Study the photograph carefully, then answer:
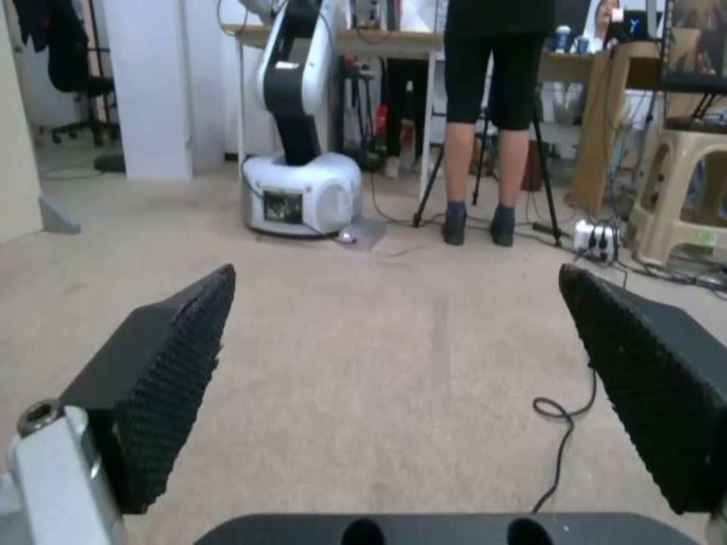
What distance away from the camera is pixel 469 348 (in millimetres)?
1014

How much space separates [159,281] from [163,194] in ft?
3.38

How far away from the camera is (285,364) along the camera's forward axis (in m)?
0.91

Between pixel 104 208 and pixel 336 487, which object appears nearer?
pixel 336 487

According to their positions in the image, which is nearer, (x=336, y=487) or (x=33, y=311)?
(x=336, y=487)

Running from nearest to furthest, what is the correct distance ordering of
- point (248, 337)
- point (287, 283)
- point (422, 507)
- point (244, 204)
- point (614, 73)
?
point (422, 507)
point (248, 337)
point (287, 283)
point (244, 204)
point (614, 73)

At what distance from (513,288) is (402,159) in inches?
69.07

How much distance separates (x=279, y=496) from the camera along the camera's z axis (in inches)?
24.29

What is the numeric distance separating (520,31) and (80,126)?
363.3 cm

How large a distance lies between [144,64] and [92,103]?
156.9cm

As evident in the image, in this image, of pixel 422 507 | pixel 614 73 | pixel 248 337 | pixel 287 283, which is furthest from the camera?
pixel 614 73

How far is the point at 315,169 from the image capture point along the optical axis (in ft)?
5.18

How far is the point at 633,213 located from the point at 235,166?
249.2 centimetres

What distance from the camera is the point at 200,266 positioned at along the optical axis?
133.8 cm

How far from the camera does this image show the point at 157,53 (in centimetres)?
213.6

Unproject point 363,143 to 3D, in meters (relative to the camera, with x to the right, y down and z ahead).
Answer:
(-0.004, -0.720, 2.886)

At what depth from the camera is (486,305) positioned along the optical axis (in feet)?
4.03

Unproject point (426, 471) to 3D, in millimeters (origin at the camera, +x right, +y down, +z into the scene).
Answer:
(115, 280, 674)

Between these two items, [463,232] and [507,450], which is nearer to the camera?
[507,450]

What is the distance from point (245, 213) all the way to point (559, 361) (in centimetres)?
129.0

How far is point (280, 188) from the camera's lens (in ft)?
5.13

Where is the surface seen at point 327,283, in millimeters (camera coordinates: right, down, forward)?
(-124, 42, 1284)

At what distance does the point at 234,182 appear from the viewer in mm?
2356
